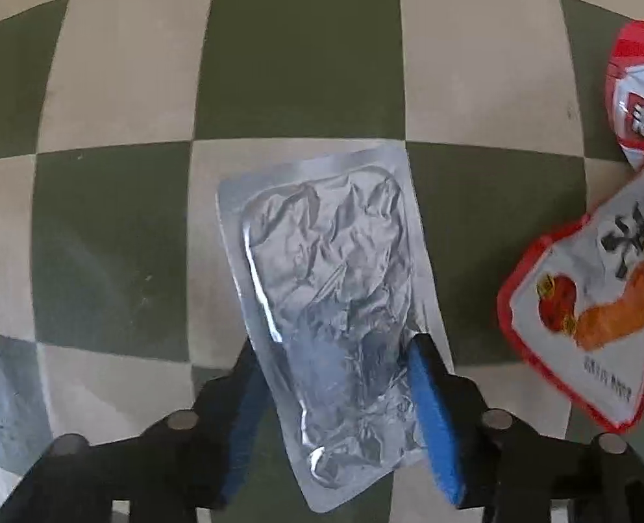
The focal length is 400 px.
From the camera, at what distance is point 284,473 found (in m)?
0.136

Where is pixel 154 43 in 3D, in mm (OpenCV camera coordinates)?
(-68, -86, 131)

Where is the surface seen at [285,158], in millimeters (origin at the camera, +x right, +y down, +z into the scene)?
(-13, -35, 132)

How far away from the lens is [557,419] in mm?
134

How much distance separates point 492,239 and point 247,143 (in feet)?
0.305

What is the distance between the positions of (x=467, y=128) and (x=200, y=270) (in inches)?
4.22

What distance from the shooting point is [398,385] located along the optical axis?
4.52 inches

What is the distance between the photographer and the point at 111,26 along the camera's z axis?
5.15 inches

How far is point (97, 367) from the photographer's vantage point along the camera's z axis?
0.134 metres

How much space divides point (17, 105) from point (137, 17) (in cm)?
7.0

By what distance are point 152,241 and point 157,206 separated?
13 mm

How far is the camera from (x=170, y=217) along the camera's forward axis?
133mm

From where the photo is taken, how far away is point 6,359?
135 mm

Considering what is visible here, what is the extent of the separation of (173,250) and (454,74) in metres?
0.121

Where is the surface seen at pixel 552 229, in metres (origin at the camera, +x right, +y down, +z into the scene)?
(0.087, -0.011, 0.131)

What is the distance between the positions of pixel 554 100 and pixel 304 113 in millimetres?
100

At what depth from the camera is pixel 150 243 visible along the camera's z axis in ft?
0.436

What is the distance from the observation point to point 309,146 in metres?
0.132
